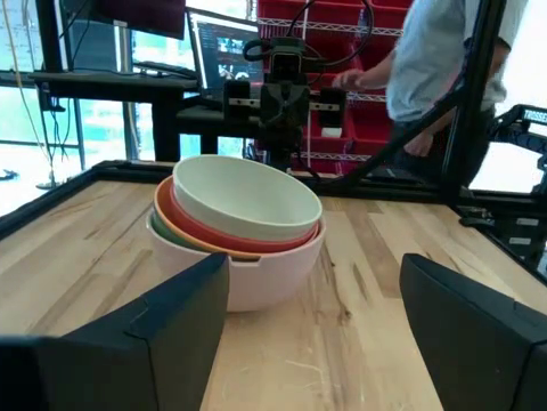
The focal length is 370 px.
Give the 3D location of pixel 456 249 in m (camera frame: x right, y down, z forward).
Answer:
(0.291, 0.070, 0.578)

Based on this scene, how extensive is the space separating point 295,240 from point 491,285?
314 mm

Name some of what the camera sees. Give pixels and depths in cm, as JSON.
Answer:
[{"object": "pale bowl", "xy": [247, 196], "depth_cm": 41.7}]

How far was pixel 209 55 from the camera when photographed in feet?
3.922

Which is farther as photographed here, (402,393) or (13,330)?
(13,330)

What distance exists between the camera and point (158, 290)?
7.7 centimetres

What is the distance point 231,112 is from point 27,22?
3.259 meters

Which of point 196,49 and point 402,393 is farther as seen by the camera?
point 196,49

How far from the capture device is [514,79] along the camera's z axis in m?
2.463

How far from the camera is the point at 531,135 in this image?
2.734 ft

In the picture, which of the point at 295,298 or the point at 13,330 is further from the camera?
the point at 295,298

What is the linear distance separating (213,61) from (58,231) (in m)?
0.855

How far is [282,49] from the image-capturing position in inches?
21.94

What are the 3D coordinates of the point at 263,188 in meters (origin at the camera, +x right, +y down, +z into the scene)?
(-0.011, -0.019, 0.421)

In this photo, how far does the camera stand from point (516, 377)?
6.0cm

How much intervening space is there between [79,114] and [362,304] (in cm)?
353.2

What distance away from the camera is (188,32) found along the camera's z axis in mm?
1144

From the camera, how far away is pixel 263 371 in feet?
1.030
